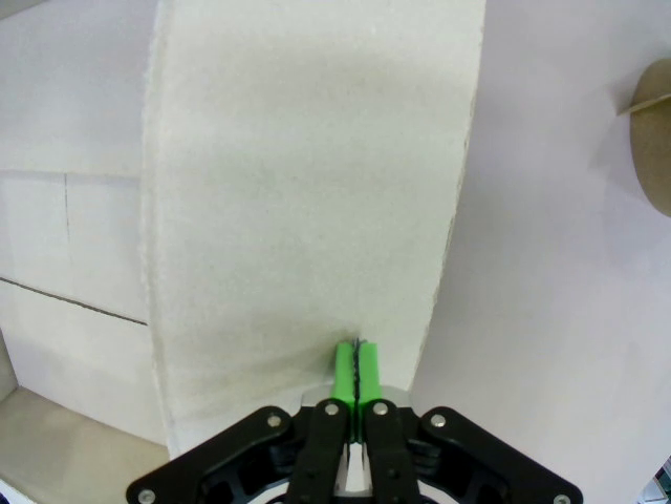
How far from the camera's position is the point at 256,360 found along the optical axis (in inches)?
5.25

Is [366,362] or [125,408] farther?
[125,408]

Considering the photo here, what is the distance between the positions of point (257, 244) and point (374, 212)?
0.04 meters

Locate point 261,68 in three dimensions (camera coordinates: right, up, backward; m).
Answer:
(-0.022, 0.056, -0.098)

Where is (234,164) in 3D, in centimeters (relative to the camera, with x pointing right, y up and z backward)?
(-3.0, 2.9, -10.7)

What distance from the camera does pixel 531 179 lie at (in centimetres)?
18.3

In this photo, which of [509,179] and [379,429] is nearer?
[379,429]

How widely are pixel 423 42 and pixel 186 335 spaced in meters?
0.13

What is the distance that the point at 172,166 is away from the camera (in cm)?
10.3

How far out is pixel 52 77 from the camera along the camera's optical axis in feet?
0.57

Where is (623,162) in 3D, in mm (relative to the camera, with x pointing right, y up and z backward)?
(174, 60, -172)

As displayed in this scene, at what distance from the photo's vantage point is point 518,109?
0.562ft

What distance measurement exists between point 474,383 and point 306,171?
186 mm

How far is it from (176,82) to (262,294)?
2.90 inches

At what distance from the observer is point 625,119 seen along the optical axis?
0.16 m

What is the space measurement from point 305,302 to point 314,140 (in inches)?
2.18

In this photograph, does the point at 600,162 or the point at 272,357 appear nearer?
the point at 272,357

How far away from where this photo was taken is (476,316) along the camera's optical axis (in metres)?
0.21

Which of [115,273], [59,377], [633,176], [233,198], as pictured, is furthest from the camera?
[59,377]

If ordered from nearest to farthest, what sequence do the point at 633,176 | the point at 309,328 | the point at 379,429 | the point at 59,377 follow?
the point at 379,429 < the point at 309,328 < the point at 633,176 < the point at 59,377

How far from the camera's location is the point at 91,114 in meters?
0.18

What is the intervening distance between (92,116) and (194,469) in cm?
20.8

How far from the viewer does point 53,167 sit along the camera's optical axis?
0.19 metres
